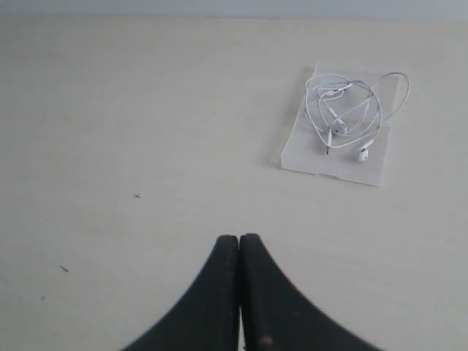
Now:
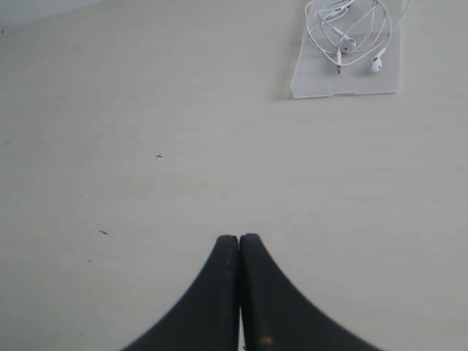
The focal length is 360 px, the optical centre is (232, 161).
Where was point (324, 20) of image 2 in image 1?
[321, 98]
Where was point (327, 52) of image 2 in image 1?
[319, 129]
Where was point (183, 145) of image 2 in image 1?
[164, 191]
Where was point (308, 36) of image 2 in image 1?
[305, 109]
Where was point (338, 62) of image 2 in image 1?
[328, 143]
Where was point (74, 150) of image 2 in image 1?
[49, 169]
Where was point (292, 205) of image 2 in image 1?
hidden
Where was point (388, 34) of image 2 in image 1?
[378, 127]
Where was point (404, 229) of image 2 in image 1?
[366, 330]
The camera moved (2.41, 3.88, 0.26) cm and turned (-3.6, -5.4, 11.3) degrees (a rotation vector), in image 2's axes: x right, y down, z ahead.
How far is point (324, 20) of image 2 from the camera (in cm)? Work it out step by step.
Same point in image 1: (321, 98)
Lens distortion: small
Corrected for the turn = (321, 98) rotated by (3.6, 5.4, -11.3) degrees = (342, 52)
Shift in y = 52 - 20 = 32 px
Pixels from centre = 52 - 161 = -109 px
Depth = (focal length * move down - pixels from centre * move ahead) / shift = (360 * 3.88 - (-109) * 0.26) / 32 = (1396.8 - (-28.34)) / 32 = 1425.14 / 32 = 44.5 cm
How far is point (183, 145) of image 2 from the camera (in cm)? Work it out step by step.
Same point in image 1: (164, 191)
Lens distortion: small
Corrected for the turn = (164, 191) rotated by (3.6, 5.4, -11.3) degrees = (203, 177)
Shift in y = 177 - 145 = 32 px
Pixels from centre = 177 - 161 = 16 px
Depth = (focal length * move down - pixels from centre * move ahead) / shift = (360 * 3.88 - 16 * 0.26) / 32 = (1396.8 - 4.16) / 32 = 1392.64 / 32 = 43.5 cm
